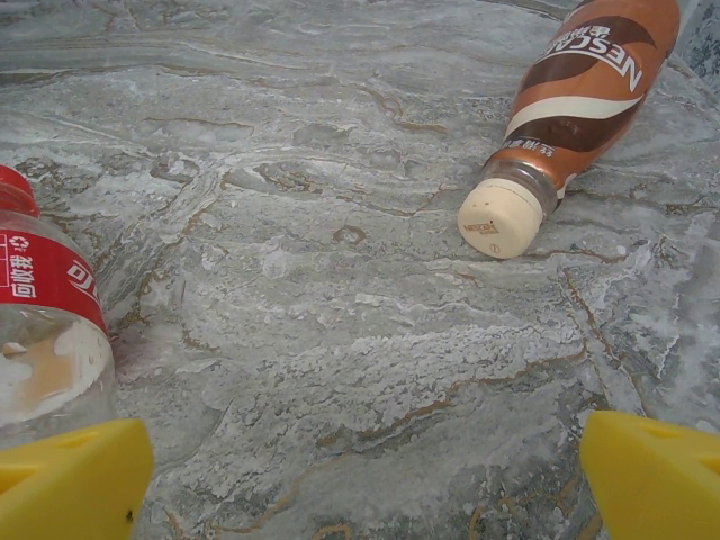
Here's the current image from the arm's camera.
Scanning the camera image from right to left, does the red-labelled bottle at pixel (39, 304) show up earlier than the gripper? No
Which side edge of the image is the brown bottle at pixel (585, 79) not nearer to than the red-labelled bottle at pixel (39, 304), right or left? Left
